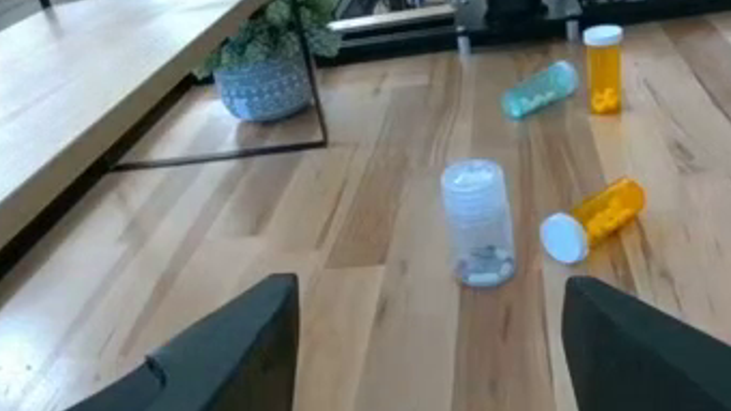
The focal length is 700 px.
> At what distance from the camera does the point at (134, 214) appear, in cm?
53.5 cm
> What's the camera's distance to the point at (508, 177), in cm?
46.7 cm
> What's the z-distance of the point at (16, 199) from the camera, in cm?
22.5 cm
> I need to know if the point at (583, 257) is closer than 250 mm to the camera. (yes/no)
no
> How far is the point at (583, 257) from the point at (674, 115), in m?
0.187 m
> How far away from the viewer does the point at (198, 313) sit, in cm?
40.4 cm
